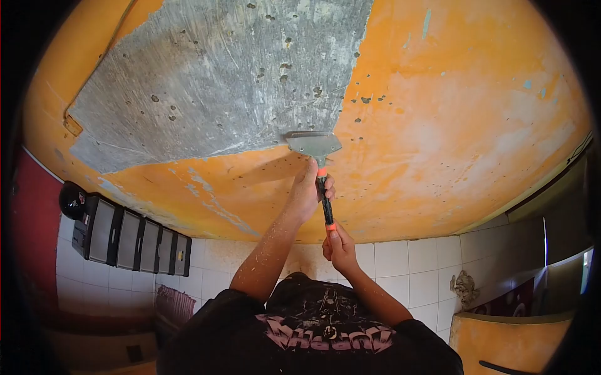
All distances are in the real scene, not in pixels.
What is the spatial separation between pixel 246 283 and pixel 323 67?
1.362 feet

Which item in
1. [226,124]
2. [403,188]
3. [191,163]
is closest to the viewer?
[226,124]

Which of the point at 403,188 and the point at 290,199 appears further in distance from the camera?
the point at 403,188

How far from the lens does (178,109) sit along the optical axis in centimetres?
27.8

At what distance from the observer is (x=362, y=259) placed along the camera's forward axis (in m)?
1.417

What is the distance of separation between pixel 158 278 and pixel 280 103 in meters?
2.267

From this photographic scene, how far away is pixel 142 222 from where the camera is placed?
1029mm

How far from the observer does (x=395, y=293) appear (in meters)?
1.257

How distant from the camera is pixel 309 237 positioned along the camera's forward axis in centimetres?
144.6

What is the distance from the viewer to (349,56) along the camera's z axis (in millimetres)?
203

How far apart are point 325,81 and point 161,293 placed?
7.504 feet

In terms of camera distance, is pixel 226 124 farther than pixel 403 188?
No

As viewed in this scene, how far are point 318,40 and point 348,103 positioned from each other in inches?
4.88

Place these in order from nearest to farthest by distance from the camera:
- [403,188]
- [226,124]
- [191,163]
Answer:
1. [226,124]
2. [191,163]
3. [403,188]

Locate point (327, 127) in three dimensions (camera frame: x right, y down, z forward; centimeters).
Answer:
(4.2, -12.6, 34.4)

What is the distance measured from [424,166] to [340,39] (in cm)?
40.9

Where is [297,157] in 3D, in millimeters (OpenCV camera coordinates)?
(-19, -87, 448)

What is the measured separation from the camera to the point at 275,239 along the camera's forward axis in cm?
38.0

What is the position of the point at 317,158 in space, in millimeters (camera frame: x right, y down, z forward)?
(24, -70, 368)

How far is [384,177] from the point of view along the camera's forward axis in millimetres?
523

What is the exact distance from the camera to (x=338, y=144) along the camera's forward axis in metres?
0.364

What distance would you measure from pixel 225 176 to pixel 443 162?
24.57 inches
